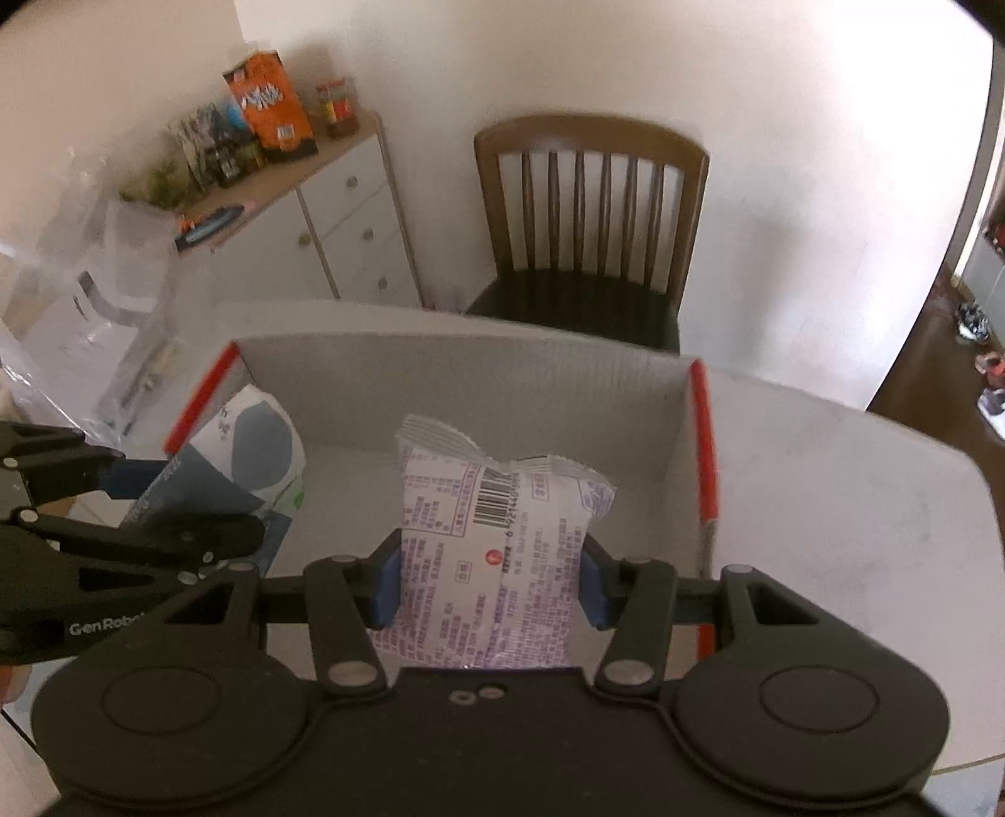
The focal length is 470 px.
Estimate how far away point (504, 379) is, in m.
0.249
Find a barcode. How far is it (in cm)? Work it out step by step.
Pixel: (494, 500)
Edge pixels: (490, 526), (499, 472)
Span in the image = √((499 − 490)² + (526 − 472)²) = 55 px
Real span ≈ 1.6 cm
Distance from the camera = focal length × real span ÷ span in the image = 470 × 1.6 ÷ 55 = 13.7 cm
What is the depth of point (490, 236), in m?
0.964
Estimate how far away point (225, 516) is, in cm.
16.1
